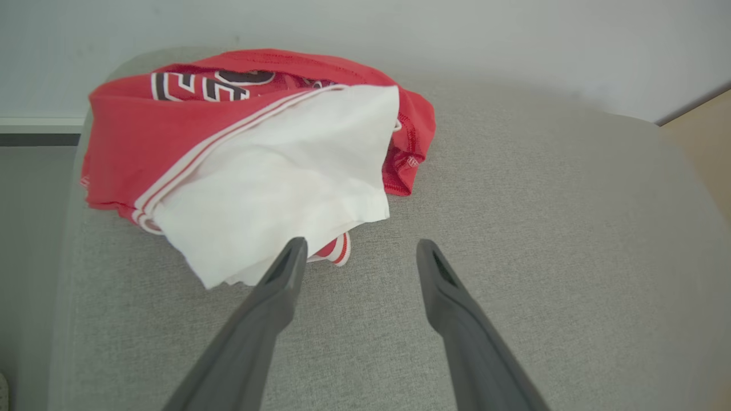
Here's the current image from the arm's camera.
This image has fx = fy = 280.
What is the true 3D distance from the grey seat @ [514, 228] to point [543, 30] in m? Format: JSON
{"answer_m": 0.335}
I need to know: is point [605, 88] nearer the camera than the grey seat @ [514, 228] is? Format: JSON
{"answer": false}
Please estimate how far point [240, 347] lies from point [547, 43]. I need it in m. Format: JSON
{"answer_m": 0.554}
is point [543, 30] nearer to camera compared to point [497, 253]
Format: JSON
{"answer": false}
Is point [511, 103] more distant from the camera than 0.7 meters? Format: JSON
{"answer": false}
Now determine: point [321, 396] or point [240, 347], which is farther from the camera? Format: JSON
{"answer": "point [321, 396]"}
